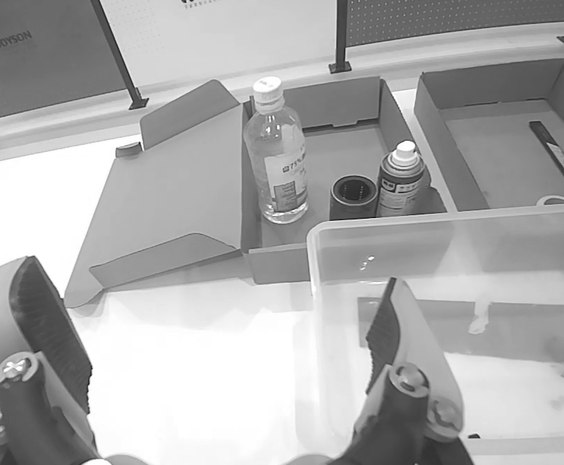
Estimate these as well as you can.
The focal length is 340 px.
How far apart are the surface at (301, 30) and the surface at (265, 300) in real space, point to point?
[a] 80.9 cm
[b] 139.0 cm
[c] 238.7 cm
c
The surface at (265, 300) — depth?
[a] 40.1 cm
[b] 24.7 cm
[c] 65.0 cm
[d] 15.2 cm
a
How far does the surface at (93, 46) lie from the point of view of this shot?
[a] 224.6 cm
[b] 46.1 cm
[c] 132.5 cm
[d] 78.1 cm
a
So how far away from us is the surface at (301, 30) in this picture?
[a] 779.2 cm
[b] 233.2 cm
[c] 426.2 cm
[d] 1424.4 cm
b
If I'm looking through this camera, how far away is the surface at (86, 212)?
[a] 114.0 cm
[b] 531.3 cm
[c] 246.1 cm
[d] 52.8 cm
d
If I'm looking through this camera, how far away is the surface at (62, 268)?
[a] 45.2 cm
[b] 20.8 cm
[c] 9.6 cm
a
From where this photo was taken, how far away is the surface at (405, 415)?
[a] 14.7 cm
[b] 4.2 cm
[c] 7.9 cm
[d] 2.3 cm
c
